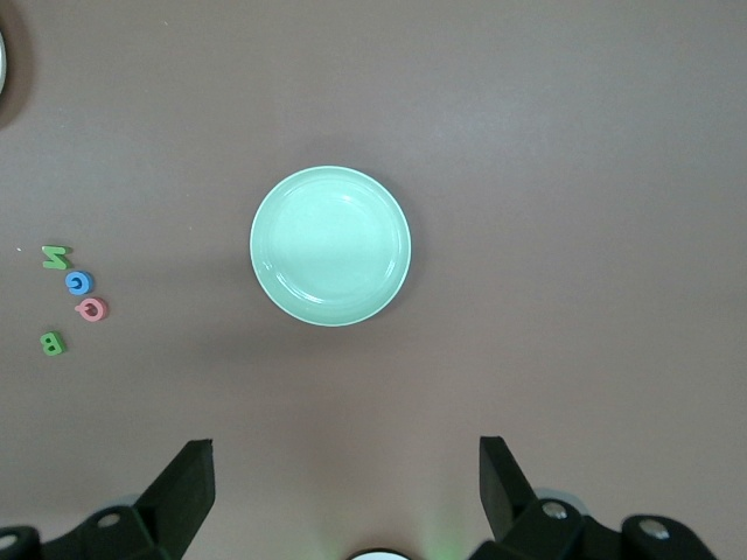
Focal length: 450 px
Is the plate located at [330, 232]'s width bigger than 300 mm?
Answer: no
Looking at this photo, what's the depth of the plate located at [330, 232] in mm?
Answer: 571 mm or so.
